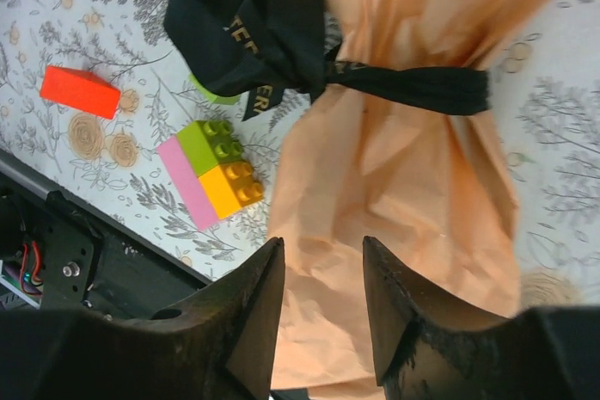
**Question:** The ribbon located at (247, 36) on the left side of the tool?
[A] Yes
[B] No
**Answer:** [A] Yes

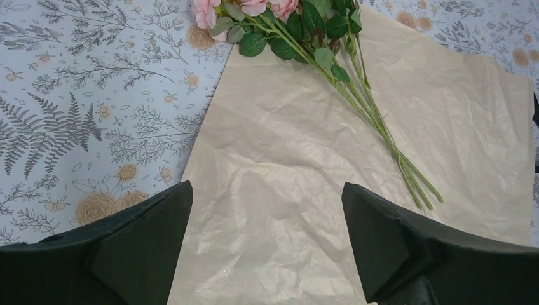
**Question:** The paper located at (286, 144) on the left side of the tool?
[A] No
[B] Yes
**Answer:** [A] No

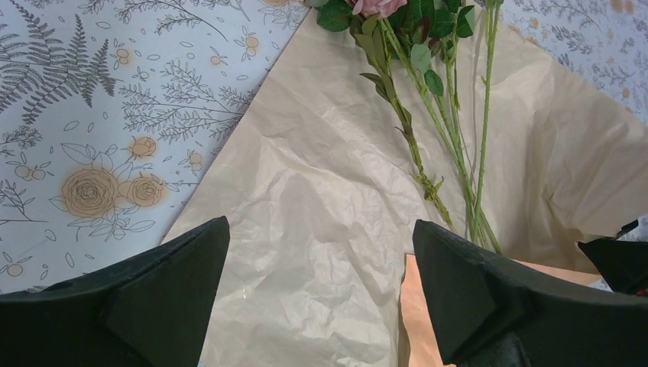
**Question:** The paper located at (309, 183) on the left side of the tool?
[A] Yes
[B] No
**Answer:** [A] Yes

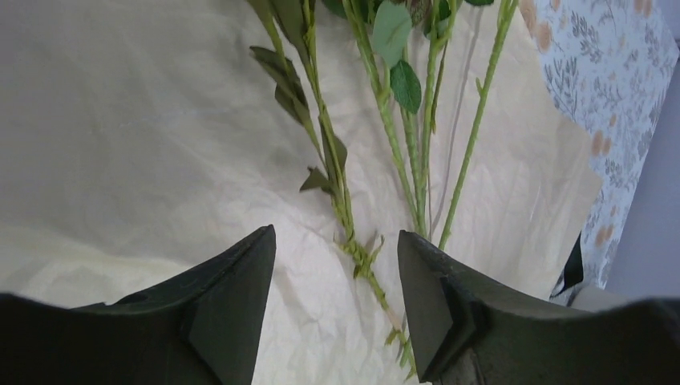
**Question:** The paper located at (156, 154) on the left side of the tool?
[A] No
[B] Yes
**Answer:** [B] Yes

